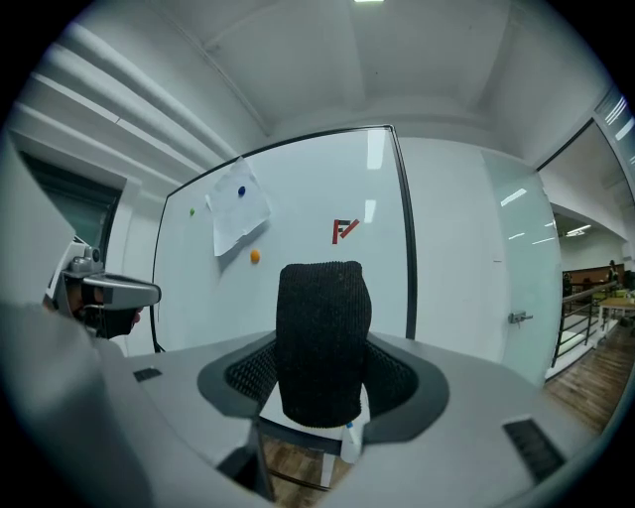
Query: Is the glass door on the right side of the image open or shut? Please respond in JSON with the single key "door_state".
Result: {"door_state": "open"}
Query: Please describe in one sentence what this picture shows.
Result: The picture is a wide-angle view of an office room in which a dark chair stands at a light-coloured table, with a whiteboard bearing a sheet of paper and several magnets behind it and a glass door to the right.
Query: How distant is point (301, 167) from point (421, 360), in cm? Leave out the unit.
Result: 46.2
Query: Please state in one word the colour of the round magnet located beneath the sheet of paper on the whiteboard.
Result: Orange
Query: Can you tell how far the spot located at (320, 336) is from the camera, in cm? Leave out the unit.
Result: 8.5
